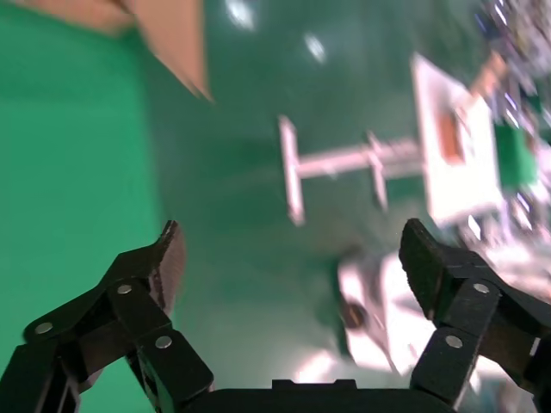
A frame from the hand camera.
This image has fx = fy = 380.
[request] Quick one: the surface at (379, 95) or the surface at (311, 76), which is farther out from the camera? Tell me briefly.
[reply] The surface at (379, 95) is the farther one.
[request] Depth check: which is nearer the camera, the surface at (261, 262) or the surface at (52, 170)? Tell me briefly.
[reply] The surface at (52, 170) sits closer.
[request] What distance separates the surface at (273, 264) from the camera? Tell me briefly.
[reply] 602 mm from the camera.
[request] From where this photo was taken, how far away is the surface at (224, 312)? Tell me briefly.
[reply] That's 519 mm.
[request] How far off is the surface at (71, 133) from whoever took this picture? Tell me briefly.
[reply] It's roughly 380 mm from the lens.
